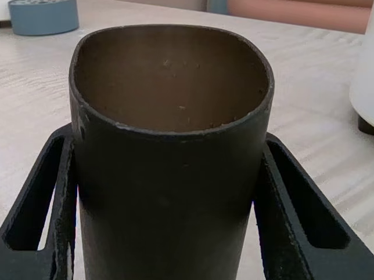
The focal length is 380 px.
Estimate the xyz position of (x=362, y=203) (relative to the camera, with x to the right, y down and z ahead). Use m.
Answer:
(0.105, 0.039, 0.247)

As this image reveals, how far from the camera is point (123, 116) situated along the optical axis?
12.8 centimetres

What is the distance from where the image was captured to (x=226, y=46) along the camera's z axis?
11.8 centimetres

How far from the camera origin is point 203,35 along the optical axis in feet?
0.397

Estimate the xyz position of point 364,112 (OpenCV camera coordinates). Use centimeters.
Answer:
(13.7, -2.1, 32.2)

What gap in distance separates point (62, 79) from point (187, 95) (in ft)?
1.185

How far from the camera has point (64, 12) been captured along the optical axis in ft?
2.169

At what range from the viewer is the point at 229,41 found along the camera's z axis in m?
0.116

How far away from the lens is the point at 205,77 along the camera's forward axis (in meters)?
0.126

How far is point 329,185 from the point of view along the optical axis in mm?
263

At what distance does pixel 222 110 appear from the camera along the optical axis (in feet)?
0.413

